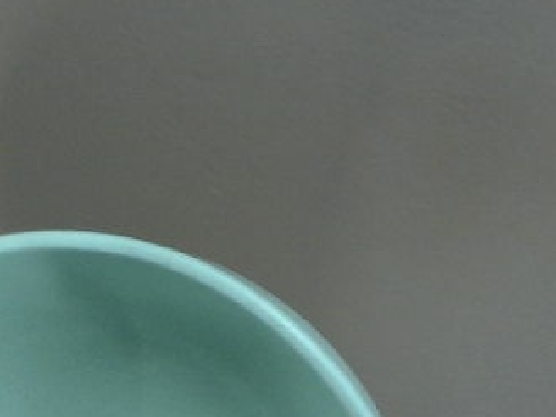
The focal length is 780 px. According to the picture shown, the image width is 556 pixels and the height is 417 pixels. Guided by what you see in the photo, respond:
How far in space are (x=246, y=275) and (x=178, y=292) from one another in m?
0.129

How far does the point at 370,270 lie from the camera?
1.005ft

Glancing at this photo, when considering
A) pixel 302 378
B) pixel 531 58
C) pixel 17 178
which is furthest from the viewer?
pixel 17 178

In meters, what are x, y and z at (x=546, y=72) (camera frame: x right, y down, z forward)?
(0.105, -0.053, 0.295)

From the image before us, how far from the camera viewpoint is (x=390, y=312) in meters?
0.307

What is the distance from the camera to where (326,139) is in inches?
12.00

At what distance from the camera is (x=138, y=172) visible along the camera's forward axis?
1.025ft

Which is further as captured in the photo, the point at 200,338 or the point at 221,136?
the point at 221,136

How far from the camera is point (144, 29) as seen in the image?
1.013 ft

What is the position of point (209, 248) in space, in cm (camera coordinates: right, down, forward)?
(-2.6, 1.5, 31.2)

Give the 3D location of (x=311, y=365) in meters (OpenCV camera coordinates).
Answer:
(0.007, 0.034, 0.175)

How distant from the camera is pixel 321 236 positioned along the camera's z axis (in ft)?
1.008

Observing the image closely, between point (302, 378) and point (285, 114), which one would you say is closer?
point (302, 378)

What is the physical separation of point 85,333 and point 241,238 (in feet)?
0.411

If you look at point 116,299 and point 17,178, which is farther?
point 17,178

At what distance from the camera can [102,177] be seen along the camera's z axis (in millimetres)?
314

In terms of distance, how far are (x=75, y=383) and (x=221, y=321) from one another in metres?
0.039

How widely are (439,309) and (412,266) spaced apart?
1.9cm

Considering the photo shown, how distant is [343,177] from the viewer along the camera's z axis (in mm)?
305

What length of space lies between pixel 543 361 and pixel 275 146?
13.4cm

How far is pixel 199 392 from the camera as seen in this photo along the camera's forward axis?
0.198 metres

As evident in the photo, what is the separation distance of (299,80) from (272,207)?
0.167 ft

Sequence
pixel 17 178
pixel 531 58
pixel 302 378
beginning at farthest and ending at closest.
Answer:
pixel 17 178
pixel 531 58
pixel 302 378
